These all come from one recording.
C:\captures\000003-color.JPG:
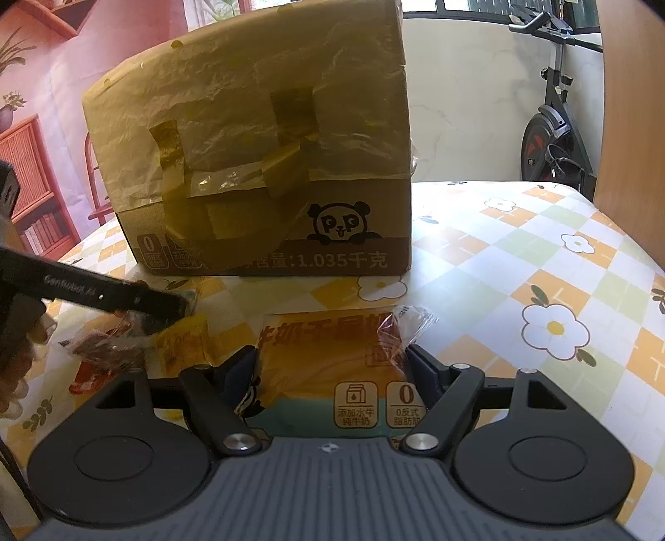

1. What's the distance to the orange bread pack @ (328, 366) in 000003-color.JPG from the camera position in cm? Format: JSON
{"value_cm": 11.4}
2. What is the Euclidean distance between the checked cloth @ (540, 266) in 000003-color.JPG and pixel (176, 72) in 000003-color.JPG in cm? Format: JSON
{"value_cm": 33.6}
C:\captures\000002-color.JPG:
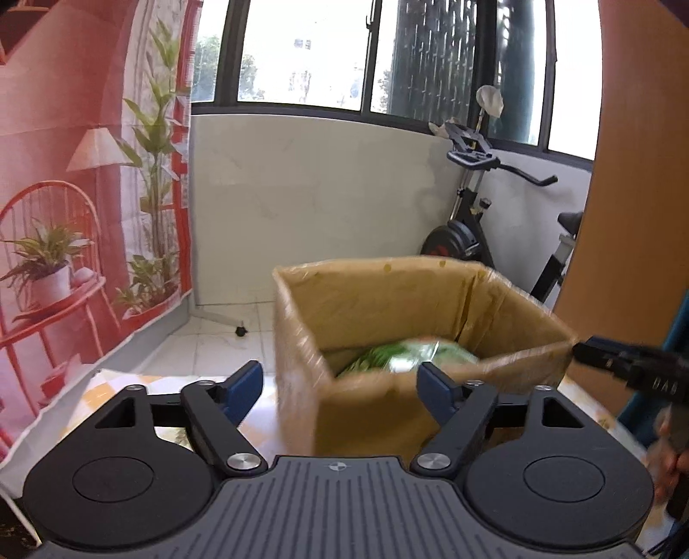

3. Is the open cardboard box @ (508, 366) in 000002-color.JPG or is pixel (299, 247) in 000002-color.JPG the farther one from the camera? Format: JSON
{"value": "pixel (299, 247) in 000002-color.JPG"}
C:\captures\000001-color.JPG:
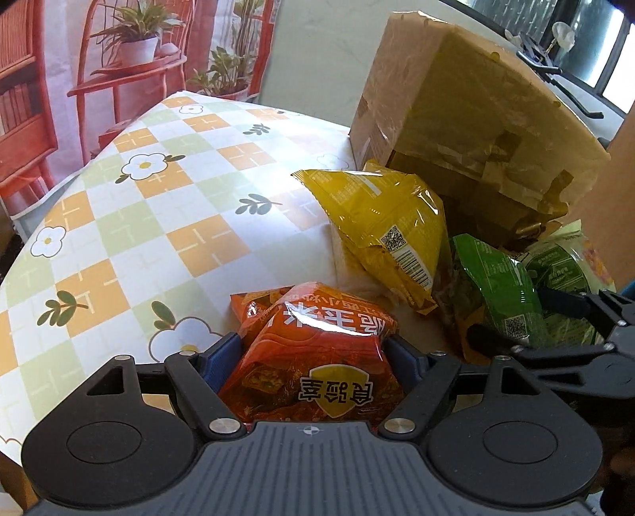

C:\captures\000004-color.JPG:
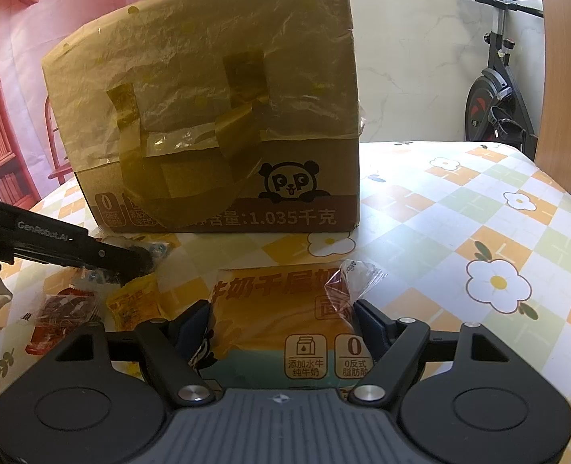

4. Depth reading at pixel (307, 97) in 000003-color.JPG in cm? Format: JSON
{"value_cm": 17.6}
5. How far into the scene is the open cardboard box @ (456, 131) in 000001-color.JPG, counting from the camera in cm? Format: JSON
{"value_cm": 23.4}
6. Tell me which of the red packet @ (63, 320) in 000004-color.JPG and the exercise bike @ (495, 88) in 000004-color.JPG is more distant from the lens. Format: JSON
{"value": "exercise bike"}
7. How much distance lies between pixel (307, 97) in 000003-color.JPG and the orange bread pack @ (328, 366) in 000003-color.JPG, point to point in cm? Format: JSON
{"value_cm": 16.2}
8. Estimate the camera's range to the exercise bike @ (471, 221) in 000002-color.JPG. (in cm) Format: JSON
{"value_cm": 134.8}
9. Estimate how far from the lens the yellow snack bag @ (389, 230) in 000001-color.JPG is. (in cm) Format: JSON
{"value_cm": 18.0}
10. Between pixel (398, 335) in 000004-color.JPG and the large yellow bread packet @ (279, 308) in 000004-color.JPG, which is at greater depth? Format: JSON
{"value": "large yellow bread packet @ (279, 308) in 000004-color.JPG"}
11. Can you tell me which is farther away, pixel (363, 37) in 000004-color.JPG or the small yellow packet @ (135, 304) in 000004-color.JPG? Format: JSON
{"value": "pixel (363, 37) in 000004-color.JPG"}
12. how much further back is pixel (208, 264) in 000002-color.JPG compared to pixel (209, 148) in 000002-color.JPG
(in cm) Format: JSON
{"value_cm": 23.2}
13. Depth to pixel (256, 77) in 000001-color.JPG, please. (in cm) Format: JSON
{"value_cm": 115.1}
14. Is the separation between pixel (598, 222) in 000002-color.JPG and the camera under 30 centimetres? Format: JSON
{"value": false}
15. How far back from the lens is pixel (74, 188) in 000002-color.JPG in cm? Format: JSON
{"value_cm": 63.4}
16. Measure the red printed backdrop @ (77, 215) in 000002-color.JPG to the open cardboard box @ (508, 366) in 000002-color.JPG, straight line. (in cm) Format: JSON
{"value_cm": 103.6}
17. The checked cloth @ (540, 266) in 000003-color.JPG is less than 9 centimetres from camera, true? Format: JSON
{"value": false}
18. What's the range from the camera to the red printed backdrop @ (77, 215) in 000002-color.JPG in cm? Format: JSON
{"value_cm": 67.6}
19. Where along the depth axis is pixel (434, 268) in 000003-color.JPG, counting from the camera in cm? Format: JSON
{"value_cm": 25.0}
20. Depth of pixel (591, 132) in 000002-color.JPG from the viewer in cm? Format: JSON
{"value_cm": 97.3}
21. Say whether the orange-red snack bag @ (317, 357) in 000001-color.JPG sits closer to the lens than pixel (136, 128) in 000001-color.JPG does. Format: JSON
{"value": true}
